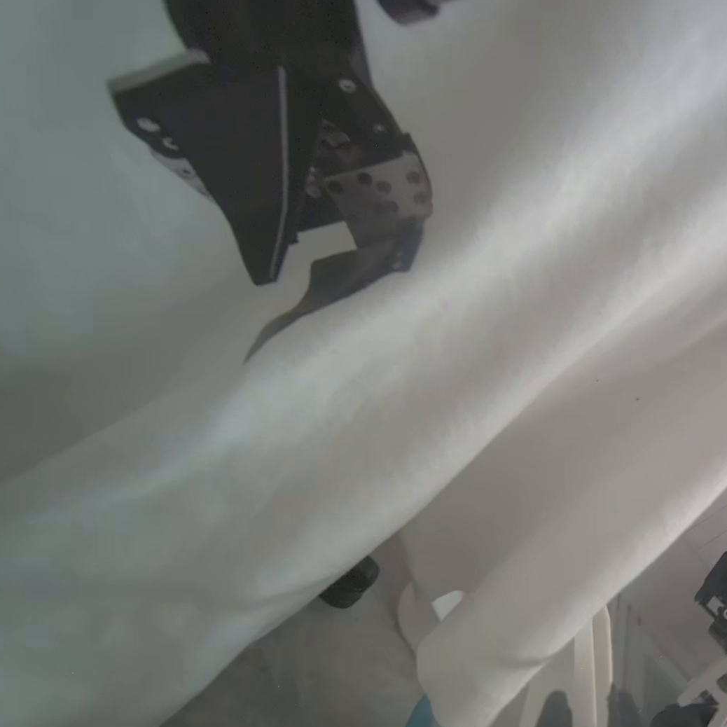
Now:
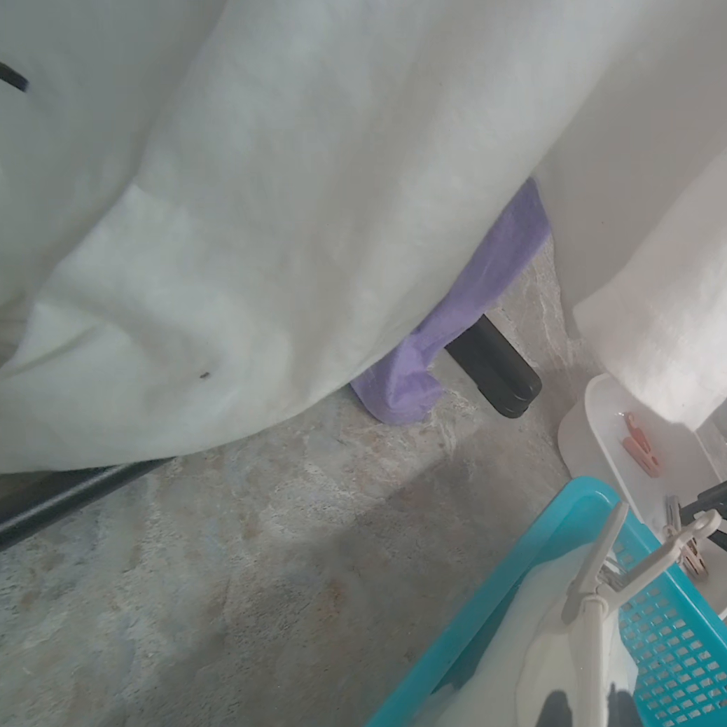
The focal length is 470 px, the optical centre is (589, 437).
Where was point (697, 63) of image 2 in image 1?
[526, 458]
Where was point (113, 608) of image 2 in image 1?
out of view
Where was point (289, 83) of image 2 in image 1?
[123, 502]
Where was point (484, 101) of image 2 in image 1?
[345, 519]
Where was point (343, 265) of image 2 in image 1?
[173, 630]
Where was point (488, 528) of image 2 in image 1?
out of view
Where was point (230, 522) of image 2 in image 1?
out of view
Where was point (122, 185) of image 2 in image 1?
out of view
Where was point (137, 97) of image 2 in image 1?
out of view
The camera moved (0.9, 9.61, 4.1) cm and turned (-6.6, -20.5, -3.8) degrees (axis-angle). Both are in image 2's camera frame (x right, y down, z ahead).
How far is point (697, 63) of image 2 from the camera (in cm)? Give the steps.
Match in image 1: (526, 458)
Lens distortion: small, but non-square pixels can throw off triangulation
Depth by eye ≈ 14.7 cm
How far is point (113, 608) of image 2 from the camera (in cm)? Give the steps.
Match in image 1: out of view, so can't triangulate
Depth by eye ≈ 22.7 cm
